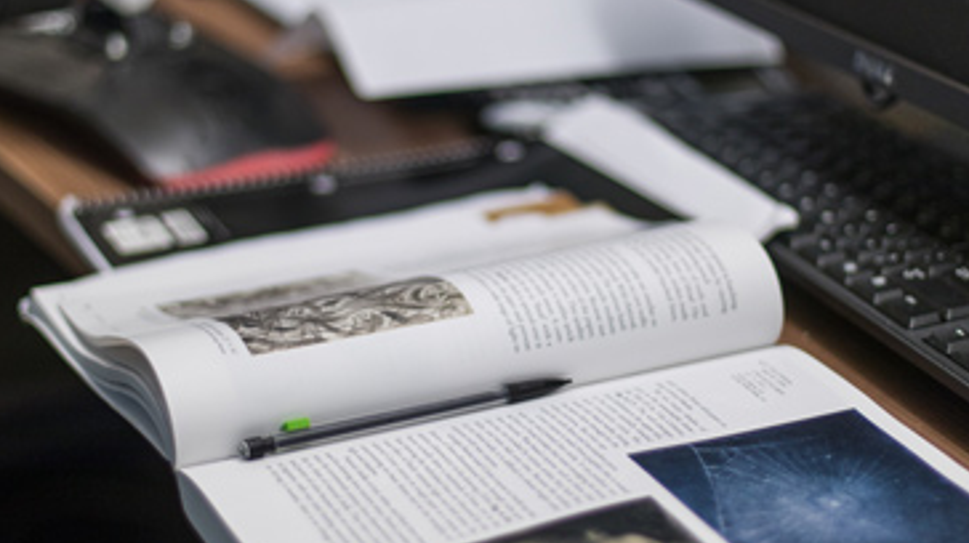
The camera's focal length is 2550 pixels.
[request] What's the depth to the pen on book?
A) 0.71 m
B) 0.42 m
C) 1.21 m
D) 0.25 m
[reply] C
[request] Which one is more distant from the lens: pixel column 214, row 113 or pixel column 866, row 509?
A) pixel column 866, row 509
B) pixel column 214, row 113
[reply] B
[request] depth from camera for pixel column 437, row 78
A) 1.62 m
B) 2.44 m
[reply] A
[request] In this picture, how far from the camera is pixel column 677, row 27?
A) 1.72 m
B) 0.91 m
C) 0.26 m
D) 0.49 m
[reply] A
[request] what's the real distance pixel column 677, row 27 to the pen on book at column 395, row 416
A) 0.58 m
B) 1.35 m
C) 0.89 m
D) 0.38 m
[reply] A
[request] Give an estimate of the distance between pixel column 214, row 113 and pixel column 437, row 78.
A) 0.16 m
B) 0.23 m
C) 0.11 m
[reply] A
